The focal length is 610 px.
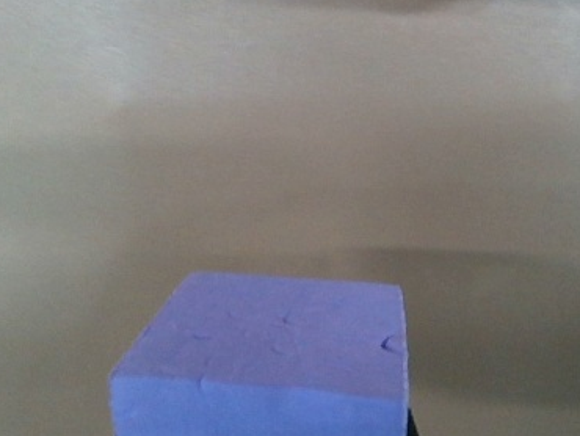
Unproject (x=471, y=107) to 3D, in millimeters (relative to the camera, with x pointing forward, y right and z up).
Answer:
(221, 67, 41)

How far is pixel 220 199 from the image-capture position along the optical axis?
24.2 centimetres

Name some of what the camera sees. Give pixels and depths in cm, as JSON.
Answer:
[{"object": "purple block", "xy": [262, 366], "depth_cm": 12.3}]

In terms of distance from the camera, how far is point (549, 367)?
0.261 metres

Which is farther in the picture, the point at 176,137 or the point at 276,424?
the point at 176,137

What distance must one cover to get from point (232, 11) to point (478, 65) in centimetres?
8.9

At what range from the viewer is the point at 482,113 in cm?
22.2

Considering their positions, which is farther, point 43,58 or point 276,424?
point 43,58

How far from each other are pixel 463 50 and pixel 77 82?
141mm

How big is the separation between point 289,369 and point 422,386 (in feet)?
0.541

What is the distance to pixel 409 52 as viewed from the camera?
0.215 metres

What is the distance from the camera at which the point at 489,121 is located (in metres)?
0.223

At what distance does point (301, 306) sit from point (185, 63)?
113 mm

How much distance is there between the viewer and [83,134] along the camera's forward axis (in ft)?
0.774

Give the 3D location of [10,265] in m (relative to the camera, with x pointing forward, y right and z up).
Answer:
(0.261, -0.119, -0.020)

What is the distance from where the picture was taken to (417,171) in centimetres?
23.2

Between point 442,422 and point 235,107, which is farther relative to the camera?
point 442,422

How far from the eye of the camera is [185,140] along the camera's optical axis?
23.4 cm
